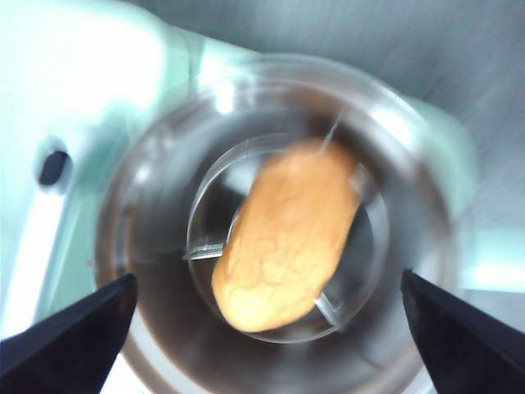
aim check on the potato, tolerance 1.1 cm
Answer: No.
How deep is the potato relative to the fingertips, in the gripper's pointing direction, in cm? Leave out the unit.
Answer: 6.1
